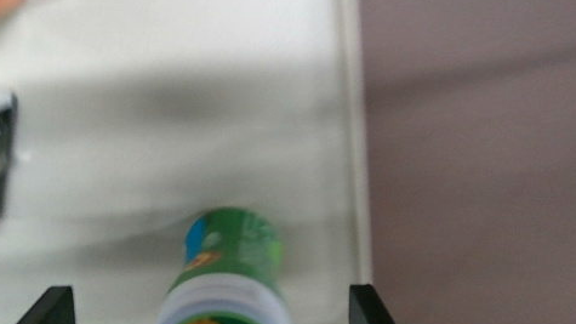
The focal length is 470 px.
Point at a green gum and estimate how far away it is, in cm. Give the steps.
Pixel: (222, 317)
Endpoints: (159, 312), (288, 312)
Apparent span = 288 - 159 = 129 px
Actual span ≈ 4.9 cm
Distance = focal length × actual span / apparent span = 470 × 4.9 / 129 = 17.9 cm
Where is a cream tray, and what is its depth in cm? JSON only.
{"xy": [192, 21], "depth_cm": 22.3}
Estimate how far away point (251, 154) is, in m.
0.239
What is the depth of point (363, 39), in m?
0.224
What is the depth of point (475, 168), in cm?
23.9
